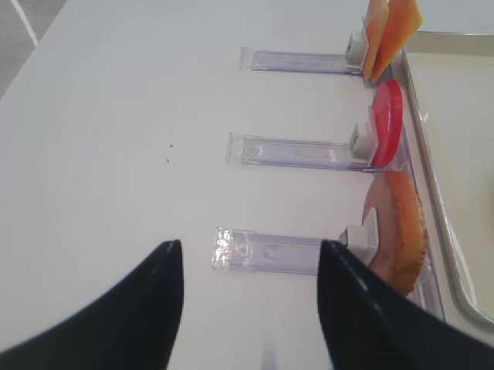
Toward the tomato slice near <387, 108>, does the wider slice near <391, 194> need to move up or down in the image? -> up
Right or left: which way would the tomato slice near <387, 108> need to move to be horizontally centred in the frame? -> left
